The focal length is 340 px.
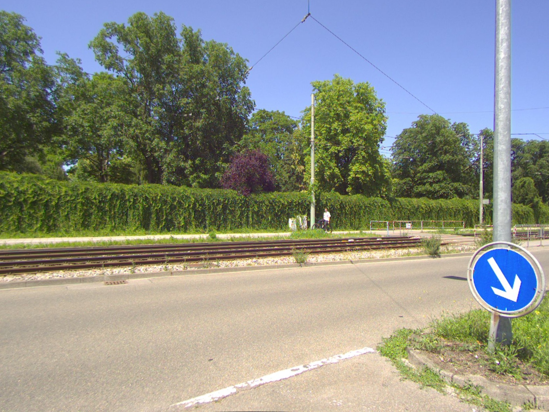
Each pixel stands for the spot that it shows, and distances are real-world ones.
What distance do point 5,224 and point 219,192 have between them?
11884 mm

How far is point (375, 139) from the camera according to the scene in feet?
109

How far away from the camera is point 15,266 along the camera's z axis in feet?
26.3

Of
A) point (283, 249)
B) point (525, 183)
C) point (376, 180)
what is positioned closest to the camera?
point (283, 249)

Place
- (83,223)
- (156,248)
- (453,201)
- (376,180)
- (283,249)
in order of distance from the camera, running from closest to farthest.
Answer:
(156,248)
(283,249)
(83,223)
(376,180)
(453,201)

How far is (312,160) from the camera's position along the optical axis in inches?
1326

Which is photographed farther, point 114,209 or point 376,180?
point 376,180

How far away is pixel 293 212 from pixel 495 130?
30610mm

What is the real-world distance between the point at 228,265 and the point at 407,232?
19859 millimetres

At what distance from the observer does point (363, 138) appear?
3254cm

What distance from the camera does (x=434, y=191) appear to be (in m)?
43.7

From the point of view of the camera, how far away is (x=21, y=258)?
33.6ft

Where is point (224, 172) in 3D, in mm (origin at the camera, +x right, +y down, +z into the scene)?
(-3543, -2254, 23728)

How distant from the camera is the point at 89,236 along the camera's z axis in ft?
54.3

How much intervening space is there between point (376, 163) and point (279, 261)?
100 ft

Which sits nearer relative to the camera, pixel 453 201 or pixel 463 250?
pixel 463 250

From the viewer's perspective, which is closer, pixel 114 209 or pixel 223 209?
pixel 114 209

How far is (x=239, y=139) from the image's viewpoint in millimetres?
27601

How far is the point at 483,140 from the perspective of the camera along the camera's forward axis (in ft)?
140

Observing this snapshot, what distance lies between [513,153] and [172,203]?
62955mm

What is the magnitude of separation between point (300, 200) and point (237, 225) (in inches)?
233

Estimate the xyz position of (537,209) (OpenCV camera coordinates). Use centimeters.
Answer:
(3867, 59, 5201)

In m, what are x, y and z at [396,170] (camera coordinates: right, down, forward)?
(18.61, -5.22, 53.00)
